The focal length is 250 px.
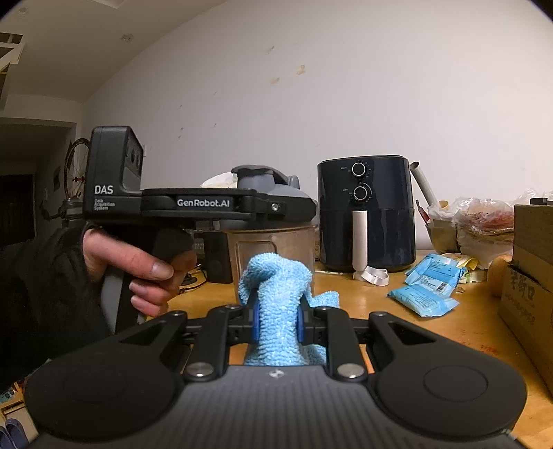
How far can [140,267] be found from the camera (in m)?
0.186

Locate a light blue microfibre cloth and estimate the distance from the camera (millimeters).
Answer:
(277, 303), 108 millimeters

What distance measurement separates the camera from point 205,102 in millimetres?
1312

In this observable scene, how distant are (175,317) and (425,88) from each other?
1195 mm

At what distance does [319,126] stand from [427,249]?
690 mm

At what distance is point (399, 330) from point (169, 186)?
162.1 cm

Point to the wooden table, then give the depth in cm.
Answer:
(454, 326), 28.1 cm

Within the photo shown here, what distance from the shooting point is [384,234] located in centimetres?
58.0

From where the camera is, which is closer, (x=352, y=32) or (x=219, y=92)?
(x=352, y=32)

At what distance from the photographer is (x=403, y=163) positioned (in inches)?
22.63

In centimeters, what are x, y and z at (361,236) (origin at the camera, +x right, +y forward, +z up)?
(19.0, 54.7, -0.7)

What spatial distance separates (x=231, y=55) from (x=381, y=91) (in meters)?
0.873

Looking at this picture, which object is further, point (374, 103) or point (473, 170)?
point (374, 103)

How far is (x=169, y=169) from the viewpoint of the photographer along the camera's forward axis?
1487mm

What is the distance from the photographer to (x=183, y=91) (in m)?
1.379

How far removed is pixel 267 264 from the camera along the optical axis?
0.399ft

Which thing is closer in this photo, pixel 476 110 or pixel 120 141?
pixel 120 141

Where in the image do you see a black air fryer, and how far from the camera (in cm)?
[371, 213], 58.1 cm

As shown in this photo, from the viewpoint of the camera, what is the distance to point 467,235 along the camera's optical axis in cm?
44.7

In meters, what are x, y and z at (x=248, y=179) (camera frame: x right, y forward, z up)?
(-0.022, 0.217, 0.046)
